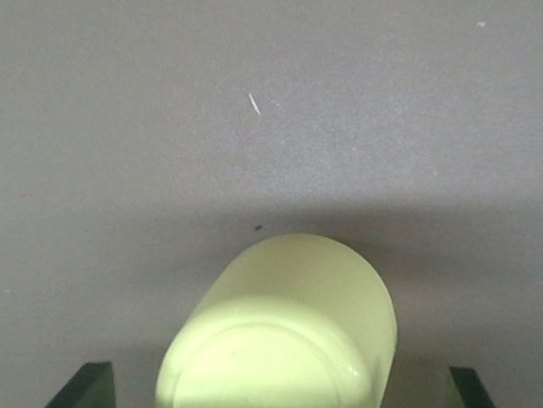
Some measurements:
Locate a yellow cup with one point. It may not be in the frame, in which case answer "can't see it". (275, 386)
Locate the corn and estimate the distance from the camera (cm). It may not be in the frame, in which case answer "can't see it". can't see it
